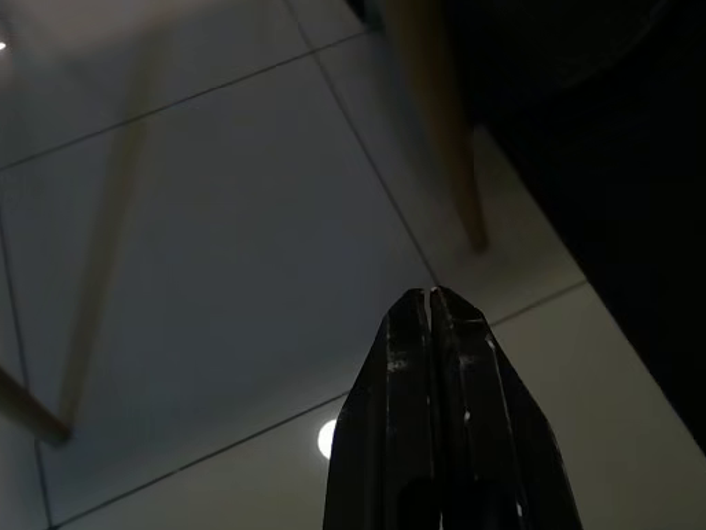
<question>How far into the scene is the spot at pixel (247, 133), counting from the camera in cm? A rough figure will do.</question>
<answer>about 87 centimetres</answer>
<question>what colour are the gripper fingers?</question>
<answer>The gripper fingers are black.</answer>
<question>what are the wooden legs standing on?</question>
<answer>a tiled floor</answer>
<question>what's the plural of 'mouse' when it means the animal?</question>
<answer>The plural is 'mice'.</answer>
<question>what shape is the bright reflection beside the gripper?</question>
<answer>It looks round.</answer>
